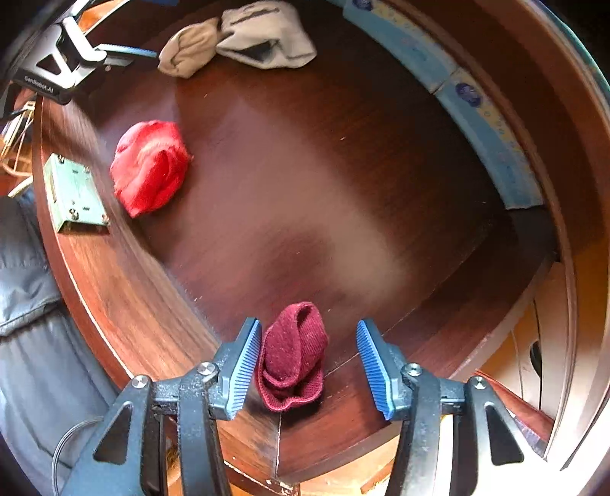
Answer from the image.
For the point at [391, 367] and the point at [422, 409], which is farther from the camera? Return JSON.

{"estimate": "point at [391, 367]"}

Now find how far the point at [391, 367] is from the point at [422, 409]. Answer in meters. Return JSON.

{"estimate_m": 0.025}

